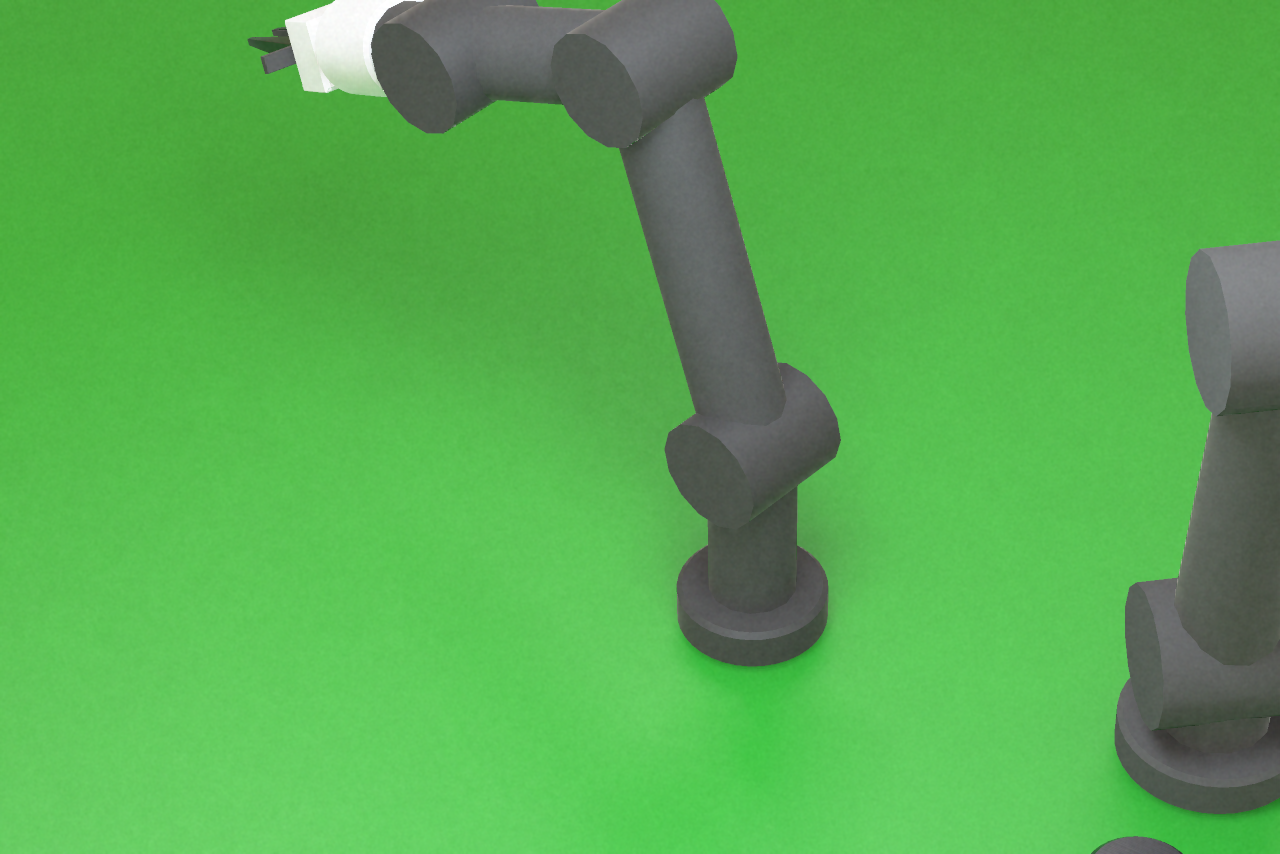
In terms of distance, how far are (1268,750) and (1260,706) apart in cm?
5.6

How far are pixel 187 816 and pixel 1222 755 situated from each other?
724 mm

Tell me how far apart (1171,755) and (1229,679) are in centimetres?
8.9

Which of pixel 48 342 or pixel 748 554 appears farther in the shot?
pixel 48 342

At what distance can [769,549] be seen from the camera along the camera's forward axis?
247.7 centimetres

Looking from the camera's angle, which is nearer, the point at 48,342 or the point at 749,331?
the point at 749,331

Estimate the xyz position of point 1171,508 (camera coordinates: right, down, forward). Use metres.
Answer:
(0.406, 0.062, 2.644)

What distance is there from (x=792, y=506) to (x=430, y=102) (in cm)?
38.9

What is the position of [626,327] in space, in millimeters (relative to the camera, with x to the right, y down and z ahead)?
(-11, -81, 2820)

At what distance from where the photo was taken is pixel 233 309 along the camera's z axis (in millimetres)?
2847

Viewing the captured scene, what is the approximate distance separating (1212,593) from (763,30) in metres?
1.002

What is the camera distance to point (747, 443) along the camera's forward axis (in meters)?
2.400

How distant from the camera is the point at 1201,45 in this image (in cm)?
310.1

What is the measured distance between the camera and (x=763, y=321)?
2398 mm

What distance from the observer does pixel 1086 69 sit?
3.077 metres

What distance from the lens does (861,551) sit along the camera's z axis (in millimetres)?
2615

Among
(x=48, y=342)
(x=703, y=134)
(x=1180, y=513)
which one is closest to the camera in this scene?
(x=703, y=134)

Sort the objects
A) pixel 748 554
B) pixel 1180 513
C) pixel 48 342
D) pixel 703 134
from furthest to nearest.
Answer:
pixel 48 342 → pixel 1180 513 → pixel 748 554 → pixel 703 134

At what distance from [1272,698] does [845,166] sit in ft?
2.580

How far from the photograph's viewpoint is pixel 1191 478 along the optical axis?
2669 mm

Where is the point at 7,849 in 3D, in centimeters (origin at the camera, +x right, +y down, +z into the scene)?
(-44.0, 29.4, 240.6)

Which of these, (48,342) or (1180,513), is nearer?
(1180,513)

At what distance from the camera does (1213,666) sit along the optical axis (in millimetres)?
2338
